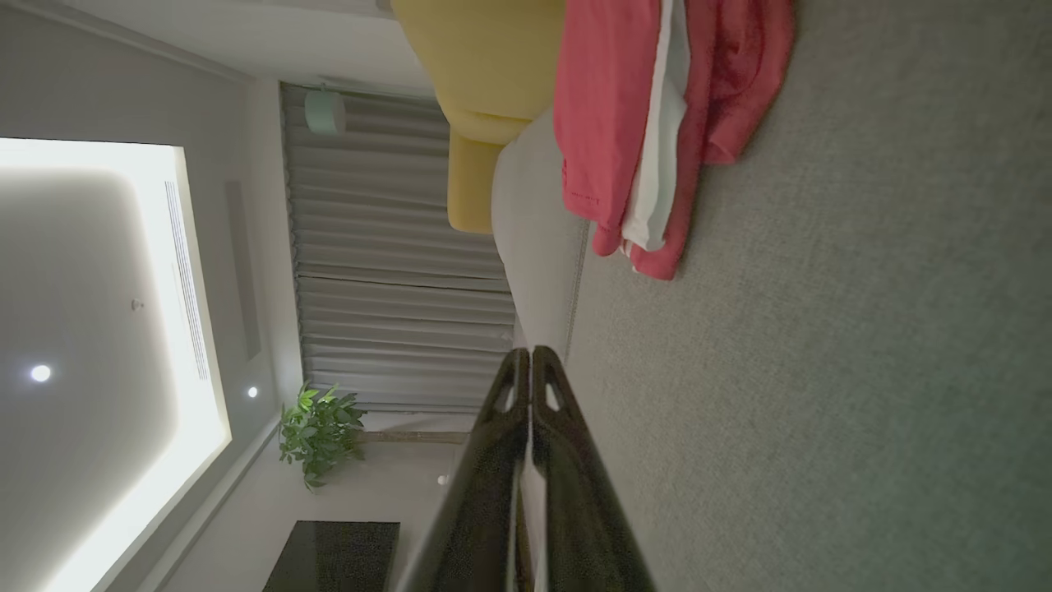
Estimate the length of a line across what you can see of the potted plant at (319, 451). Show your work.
Physical size ≈ 74.4 cm
Opposite edges: (318, 486), (323, 394)
Apparent size = √((323 − 318)² + (486 − 394)²) = 92 px
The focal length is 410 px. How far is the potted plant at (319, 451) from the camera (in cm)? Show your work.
Depth = focal length × physical size ÷ apparent size = 410 × 74.4 ÷ 92 = 331.6 cm
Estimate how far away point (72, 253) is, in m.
1.883
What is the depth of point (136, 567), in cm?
232.4
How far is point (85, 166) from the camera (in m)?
1.894
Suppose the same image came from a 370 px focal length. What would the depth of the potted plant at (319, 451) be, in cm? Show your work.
Depth = focal length × physical size ÷ apparent size = 370 × 74.4 ÷ 92 = 299.2 cm
